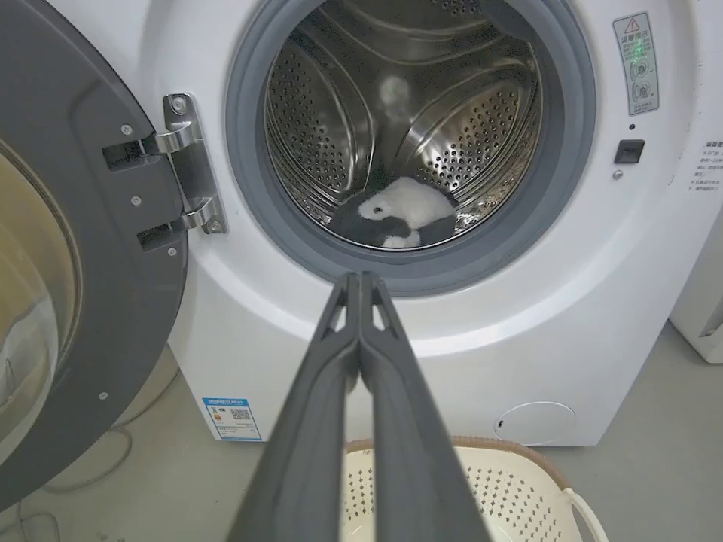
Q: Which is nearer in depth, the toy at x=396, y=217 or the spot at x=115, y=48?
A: The spot at x=115, y=48 is closer to the camera.
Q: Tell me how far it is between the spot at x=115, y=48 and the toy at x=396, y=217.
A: Looks like 15.2 inches.
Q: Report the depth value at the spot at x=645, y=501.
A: 20.4 inches.
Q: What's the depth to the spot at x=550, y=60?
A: Close to 11.6 inches.
